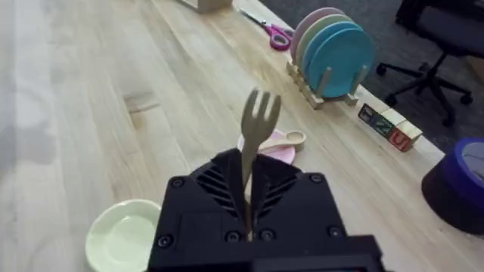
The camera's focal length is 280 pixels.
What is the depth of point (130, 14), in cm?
61.0
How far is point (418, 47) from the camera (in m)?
2.62
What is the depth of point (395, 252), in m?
0.30
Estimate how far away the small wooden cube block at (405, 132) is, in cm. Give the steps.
Real size ≈ 4.3 cm
Opposite edges: (395, 147), (412, 124)
Apparent size = √((412 − 395)² + (147 − 124)²) = 29 px
Depth = focal length × real size / apparent size = 280 × 4.3 / 29 = 41.5 cm
